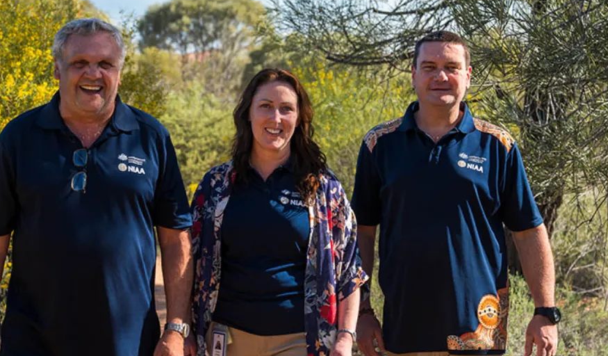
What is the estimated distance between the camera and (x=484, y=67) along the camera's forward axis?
520 centimetres

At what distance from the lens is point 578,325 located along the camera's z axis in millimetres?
6732

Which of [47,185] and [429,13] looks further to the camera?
[429,13]

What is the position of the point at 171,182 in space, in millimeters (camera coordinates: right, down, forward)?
(-473, 16, 2985)

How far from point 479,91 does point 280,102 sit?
249 cm

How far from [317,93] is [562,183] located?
549 cm

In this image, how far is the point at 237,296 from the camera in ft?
9.84

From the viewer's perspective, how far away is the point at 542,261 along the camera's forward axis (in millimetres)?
3284

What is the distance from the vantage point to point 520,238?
3.33 metres

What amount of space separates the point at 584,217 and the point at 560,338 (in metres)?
1.00

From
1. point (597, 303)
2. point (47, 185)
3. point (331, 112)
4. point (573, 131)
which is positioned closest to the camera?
point (47, 185)

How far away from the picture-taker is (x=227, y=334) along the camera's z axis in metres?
2.99

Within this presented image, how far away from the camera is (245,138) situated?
320 centimetres

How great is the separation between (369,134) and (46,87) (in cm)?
373

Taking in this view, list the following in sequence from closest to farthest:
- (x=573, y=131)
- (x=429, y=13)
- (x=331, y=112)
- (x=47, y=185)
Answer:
(x=47, y=185) < (x=573, y=131) < (x=429, y=13) < (x=331, y=112)

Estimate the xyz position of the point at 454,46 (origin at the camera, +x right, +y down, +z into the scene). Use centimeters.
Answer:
(57, -50, 323)

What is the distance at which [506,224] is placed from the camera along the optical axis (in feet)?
10.8

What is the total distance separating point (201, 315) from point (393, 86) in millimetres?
5472

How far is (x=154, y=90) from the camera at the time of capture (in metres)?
8.62

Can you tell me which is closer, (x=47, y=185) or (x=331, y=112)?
(x=47, y=185)

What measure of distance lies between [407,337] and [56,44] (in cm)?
165

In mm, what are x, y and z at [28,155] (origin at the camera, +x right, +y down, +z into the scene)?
(-932, -76, 2815)

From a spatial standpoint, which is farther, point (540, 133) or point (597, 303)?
point (597, 303)
